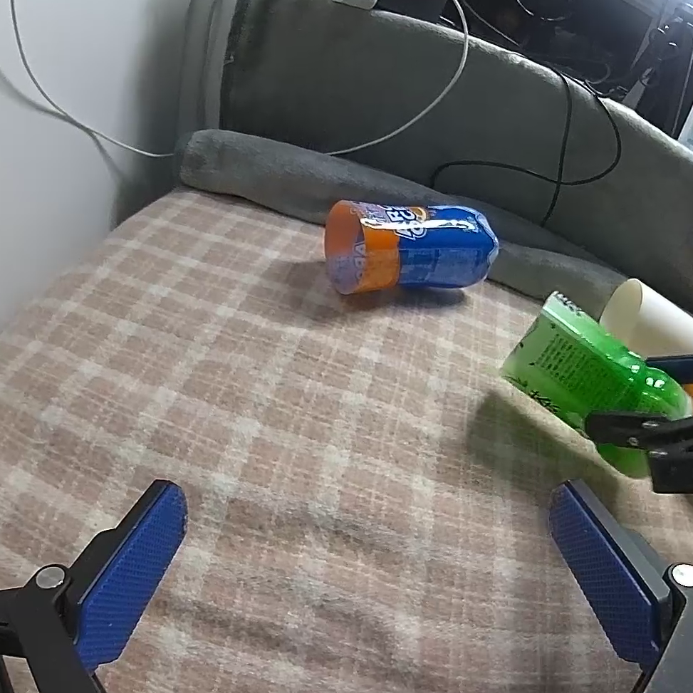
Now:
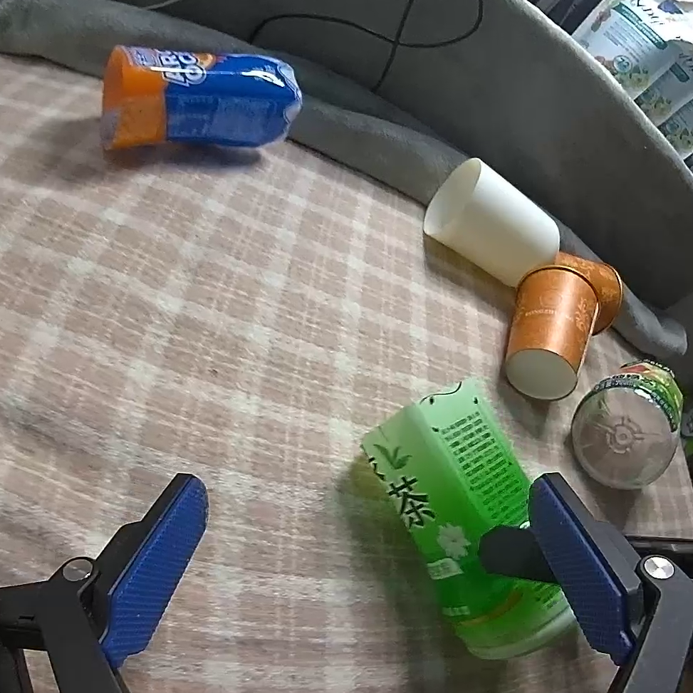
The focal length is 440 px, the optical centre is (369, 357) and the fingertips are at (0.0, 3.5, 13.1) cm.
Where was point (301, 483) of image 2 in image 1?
[550, 563]
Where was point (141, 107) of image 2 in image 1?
[380, 260]
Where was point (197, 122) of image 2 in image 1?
[423, 271]
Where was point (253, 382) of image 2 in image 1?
[505, 488]
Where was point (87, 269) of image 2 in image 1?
[360, 401]
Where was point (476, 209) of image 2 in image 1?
[644, 327]
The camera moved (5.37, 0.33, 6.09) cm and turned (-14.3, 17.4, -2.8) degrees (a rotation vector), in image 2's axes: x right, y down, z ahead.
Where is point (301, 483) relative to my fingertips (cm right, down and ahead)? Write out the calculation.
Match in image 1: (550, 563)
Lens distortion: too large to triangulate
Depth ≈ 18.3 cm
Right of the camera ≈ -2.9 cm
Down from the camera ≈ 5.5 cm
Offset = (right, down, depth) - fingertips = (-2.9, 5.5, 18.3) - (0.0, 3.5, 13.1) = (-2.9, 2.0, 5.2) cm
Is that point where the fingertips would close? no
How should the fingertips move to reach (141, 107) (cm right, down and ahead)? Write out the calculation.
Match in image 1: (380, 260)
Lens distortion: too large to triangulate
Depth ≈ 18.2 cm
Right of the camera ≈ -12.0 cm
Down from the camera ≈ -13.2 cm
Offset = (right, down, depth) - fingertips = (-12.0, -13.2, 18.2) - (0.0, 3.5, 13.1) = (-12.0, -16.7, 5.1) cm
Is that point where the fingertips would close? no
